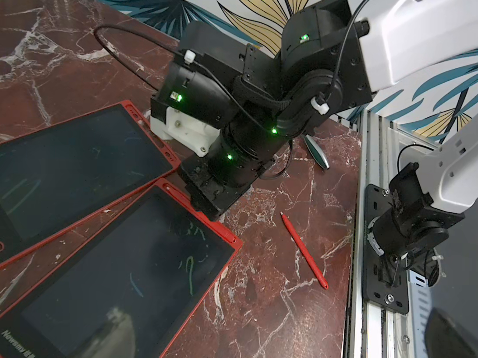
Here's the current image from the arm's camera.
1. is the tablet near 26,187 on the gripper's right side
No.
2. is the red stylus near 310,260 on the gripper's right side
Yes.
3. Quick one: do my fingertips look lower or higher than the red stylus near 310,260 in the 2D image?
Lower.
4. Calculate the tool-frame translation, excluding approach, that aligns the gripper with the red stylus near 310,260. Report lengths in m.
0.046 right, 0.229 down
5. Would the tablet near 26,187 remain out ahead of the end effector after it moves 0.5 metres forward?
No.
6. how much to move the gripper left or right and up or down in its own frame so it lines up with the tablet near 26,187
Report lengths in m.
0.299 left, 0.103 down
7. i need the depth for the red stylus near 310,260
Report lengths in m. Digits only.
0.421
